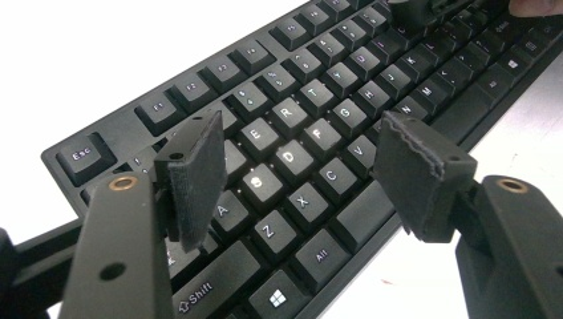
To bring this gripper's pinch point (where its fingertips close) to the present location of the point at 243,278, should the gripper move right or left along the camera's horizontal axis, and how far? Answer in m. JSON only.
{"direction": "left", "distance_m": 0.019}

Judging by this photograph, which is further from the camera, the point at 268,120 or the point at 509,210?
the point at 268,120

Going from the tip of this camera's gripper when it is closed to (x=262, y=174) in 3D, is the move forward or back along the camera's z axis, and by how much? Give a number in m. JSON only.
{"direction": "forward", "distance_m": 0.019}

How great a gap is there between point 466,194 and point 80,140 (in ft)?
0.48

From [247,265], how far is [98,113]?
11.3 centimetres

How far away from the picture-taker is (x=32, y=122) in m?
0.15

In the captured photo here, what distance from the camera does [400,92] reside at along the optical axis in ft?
0.50

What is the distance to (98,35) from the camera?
0.568 feet

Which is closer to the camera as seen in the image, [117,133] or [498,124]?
[117,133]

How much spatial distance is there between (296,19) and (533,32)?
153 mm

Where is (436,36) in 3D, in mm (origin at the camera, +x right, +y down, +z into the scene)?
(93, -74, 172)

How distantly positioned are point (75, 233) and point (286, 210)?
3.03 inches

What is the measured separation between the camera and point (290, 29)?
16.2 cm

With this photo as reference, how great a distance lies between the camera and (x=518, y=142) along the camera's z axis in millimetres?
171

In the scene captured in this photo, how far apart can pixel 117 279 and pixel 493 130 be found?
0.20 meters

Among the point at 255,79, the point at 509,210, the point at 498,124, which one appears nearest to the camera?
the point at 509,210

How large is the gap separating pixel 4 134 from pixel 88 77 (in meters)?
0.05

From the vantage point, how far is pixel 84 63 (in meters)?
0.16

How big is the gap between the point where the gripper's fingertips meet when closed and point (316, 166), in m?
0.03

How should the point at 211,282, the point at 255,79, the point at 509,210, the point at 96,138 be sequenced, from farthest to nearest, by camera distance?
the point at 255,79 → the point at 96,138 → the point at 211,282 → the point at 509,210

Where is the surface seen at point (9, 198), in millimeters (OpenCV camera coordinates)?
(-124, 18, 131)

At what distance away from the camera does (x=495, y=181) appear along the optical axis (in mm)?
69

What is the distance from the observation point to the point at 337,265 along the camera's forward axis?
0.12 metres

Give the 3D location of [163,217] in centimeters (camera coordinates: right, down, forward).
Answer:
(-3.0, 1.5, 7.4)

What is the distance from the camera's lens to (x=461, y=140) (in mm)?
148

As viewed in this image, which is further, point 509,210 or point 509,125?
point 509,125

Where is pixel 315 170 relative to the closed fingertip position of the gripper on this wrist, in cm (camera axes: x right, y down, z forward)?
(1.1, 1.0, 2.7)
